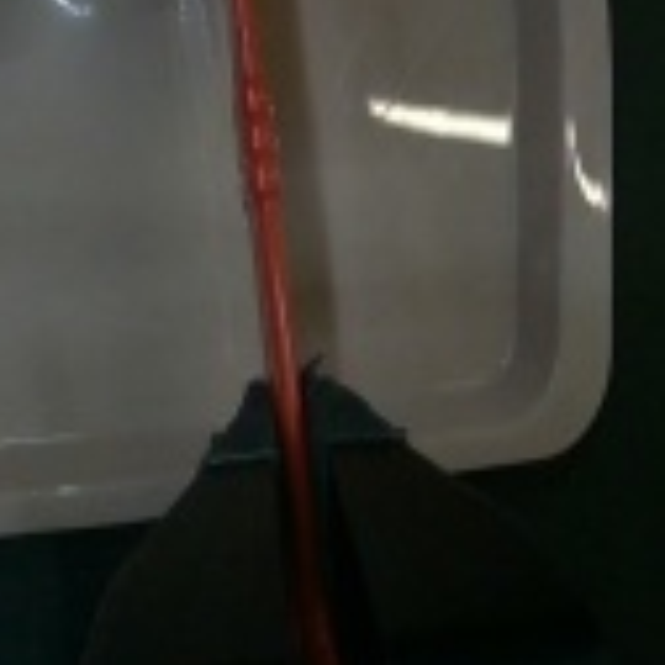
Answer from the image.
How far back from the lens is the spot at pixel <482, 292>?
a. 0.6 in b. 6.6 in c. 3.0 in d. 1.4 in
b.
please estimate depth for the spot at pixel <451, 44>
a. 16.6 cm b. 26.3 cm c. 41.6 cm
a.
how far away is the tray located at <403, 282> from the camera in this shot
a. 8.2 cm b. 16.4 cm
b.
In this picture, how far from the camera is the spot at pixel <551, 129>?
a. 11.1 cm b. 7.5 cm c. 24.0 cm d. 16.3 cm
d.
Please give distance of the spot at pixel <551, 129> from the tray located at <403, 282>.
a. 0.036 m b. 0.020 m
a.
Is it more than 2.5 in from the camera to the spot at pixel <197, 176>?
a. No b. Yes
b.
